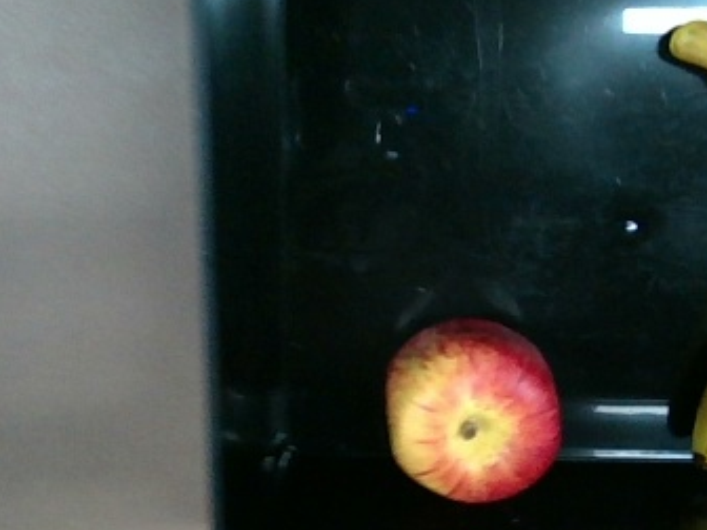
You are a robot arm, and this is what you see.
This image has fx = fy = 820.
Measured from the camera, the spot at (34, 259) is 372 millimetres away.
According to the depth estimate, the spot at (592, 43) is 333 millimetres from the camera.
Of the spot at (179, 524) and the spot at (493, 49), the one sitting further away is the spot at (179, 524).
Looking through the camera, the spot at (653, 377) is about 359 millimetres away.
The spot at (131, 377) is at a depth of 381 millimetres.
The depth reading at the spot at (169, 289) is 371 millimetres.
